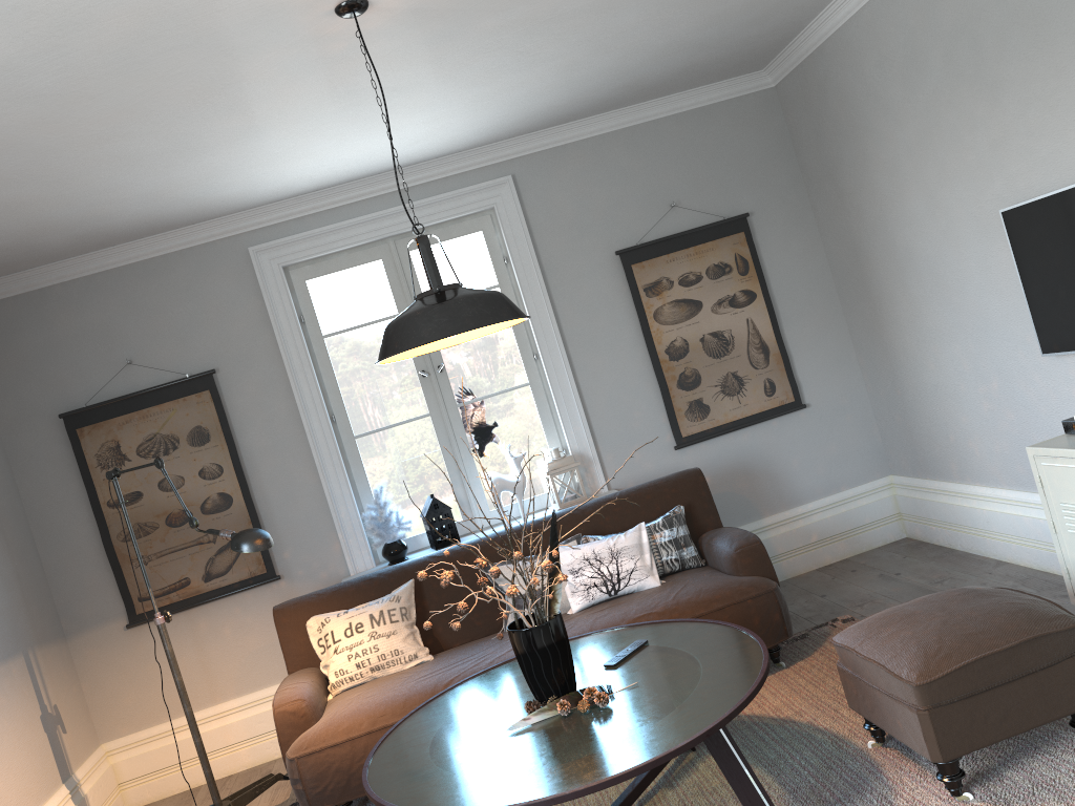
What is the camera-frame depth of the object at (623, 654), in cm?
317.2
